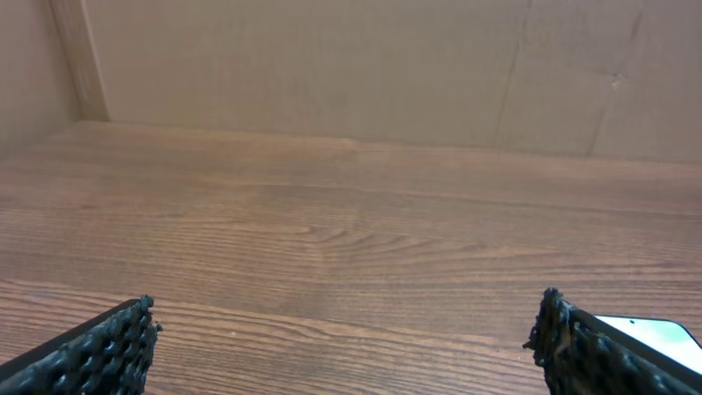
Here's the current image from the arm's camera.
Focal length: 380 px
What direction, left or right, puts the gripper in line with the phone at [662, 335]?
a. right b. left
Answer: a. right
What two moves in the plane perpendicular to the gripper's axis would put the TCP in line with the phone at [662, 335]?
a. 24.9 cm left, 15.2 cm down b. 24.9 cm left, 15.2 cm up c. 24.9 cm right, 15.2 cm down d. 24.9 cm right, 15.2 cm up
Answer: c. 24.9 cm right, 15.2 cm down
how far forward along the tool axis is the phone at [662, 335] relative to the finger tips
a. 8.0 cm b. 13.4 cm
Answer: b. 13.4 cm
